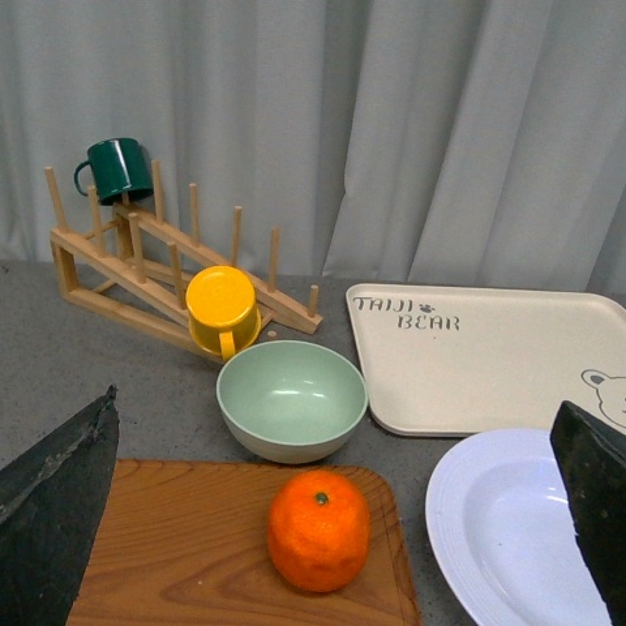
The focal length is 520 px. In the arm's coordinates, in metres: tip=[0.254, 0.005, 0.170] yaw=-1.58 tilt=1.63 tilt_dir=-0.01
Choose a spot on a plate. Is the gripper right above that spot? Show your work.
Plate: at (505, 535)
Going straight down, the gripper lands: below the image
Gap right in the image ≈ 0.175 m
Gap up in the image ≈ 0.210 m
Image right, in the arm's axes = (cos(yaw), sin(yaw)) = (cos(-1.58), sin(-1.58)) = (-0.009, -1.000)
Image up, in the arm's axes = (-sin(yaw), cos(yaw)) = (1.000, -0.009)
Move = gap right * image right + gap up * image up = 0.175 * (-0.009, -1.000) + 0.210 * (1.000, -0.009) = (0.208, -0.177) m
Target = tip + move = (0.254, 0.005) + (0.208, -0.177) = (0.462, -0.172) m
Distance to move = sqrt(0.208^2 + (-0.177)^2) = 0.273 m
Lined up (within 0.02 m)? 0.273 >= 0.02, so no
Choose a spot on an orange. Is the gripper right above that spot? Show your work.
Orange: at (318, 530)
Going straight down, the gripper lands: below the image
Gap right in the image ≈ 0.019 m
Gap up in the image ≈ 0.152 m
Image right, in the arm's axes = (cos(yaw), sin(yaw)) = (cos(-1.58), sin(-1.58)) = (-0.009, -1.000)
Image up, in the arm's axes = (-sin(yaw), cos(yaw)) = (1.000, -0.009)
Move = gap right * image right + gap up * image up = 0.019 * (-0.009, -1.000) + 0.152 * (1.000, -0.009) = (0.152, -0.020) m
Target = tip + move = (0.254, 0.005) + (0.152, -0.020) = (0.406, -0.015) m
Distance to move = sqrt(0.152^2 + (-0.020)^2) = 0.153 m
Lined up (within 0.02 m)? 0.153 >= 0.02, so no
